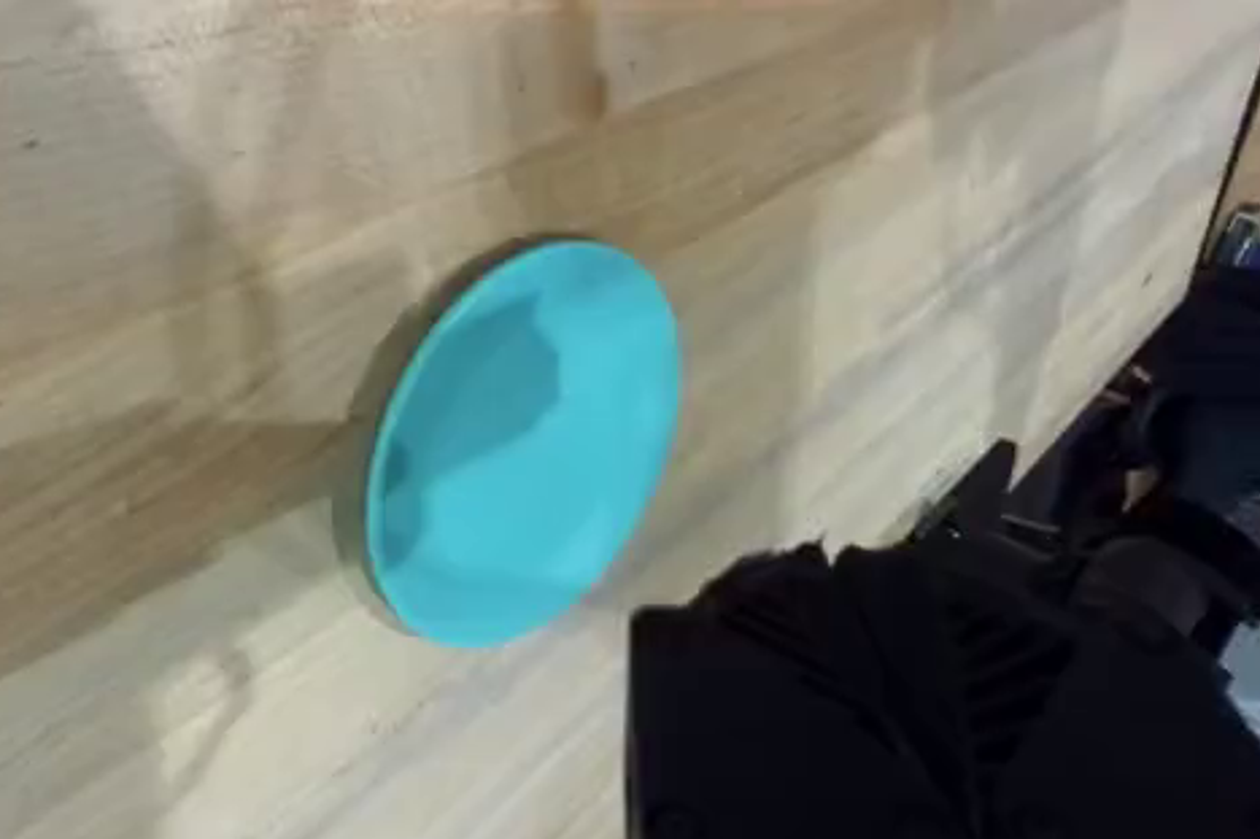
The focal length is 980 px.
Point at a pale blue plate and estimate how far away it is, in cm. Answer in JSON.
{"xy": [532, 416], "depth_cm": 26.0}
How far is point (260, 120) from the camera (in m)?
0.181
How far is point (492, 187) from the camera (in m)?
0.229
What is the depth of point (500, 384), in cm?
24.5
